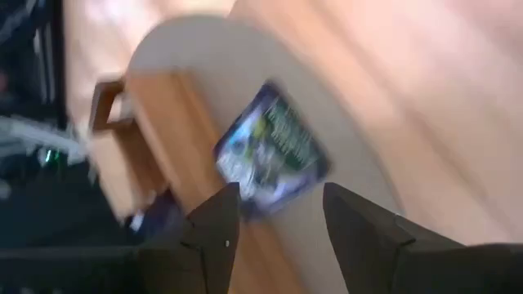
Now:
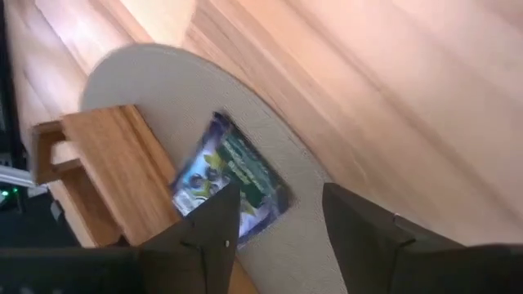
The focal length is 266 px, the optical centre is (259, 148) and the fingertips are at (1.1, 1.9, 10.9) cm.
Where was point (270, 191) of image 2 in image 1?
[308, 160]
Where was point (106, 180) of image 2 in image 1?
[159, 137]
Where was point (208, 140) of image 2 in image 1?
[254, 108]
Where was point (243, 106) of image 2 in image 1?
[294, 78]
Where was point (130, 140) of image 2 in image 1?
[180, 102]
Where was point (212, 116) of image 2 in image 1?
[262, 85]
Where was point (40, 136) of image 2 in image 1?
[102, 94]
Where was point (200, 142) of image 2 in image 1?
[247, 110]
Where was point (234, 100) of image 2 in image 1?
[285, 71]
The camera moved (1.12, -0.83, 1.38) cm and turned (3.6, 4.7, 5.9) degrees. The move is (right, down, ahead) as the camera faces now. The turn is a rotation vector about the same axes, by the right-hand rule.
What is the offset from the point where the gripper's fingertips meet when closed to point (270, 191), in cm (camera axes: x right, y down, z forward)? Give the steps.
In image 1: (308, 160)
Lens distortion: small
Corrected for the turn = (308, 160) rotated by (-3.6, -4.7, -5.9) degrees = (288, 173)
Shift in x = 288 - 270 = 18 px
Pixels from centre = 288 - 259 = 29 px
Depth = (focal length × move right - pixels from centre × move ahead) / shift = (266 × 1.12 - 29 × 1.38) / 18 = (297.92 - 40.02) / 18 = 257.9 / 18 = 14.3 cm
Right of the camera = (x - centre x) × depth / focal length = (270 - 259) × 14.3 / 266 = 0.6 cm
Down from the camera = (y - centre y) × depth / focal length = (191 - 148) × 14.3 / 266 = 2.3 cm
From the fingertips = (right, down, depth) - fingertips = (0.6, 2.3, 14.3) - (1.1, 1.9, 10.9) = (-0.5, 0.4, 3.4) cm
Would closing now pinch that exact spot? no
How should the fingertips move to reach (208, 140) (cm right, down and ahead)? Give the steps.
In image 1: (254, 108)
Lens distortion: small
Corrected for the turn = (254, 108) rotated by (-3.6, -4.7, -5.9) degrees = (229, 127)
Shift in x = 229 - 208 = 21 px
Pixels from centre = 229 - 259 = -30 px
Depth = (focal length × move right - pixels from centre × move ahead) / shift = (266 × 1.12 - (-30) × 1.38) / 21 = (297.92 - (-41.4)) / 21 = 339.32 / 21 = 16.2 cm
Right of the camera = (x - centre x) × depth / focal length = (208 - 259) × 16.2 / 266 = -3.1 cm
Down from the camera = (y - centre y) × depth / focal length = (140 - 148) × 16.2 / 266 = -0.5 cm
From the fingertips = (right, down, depth) - fingertips = (-3.1, -0.5, 16.2) - (1.1, 1.9, 10.9) = (-4.2, -2.4, 5.3) cm
Would closing now pinch that exact spot? no
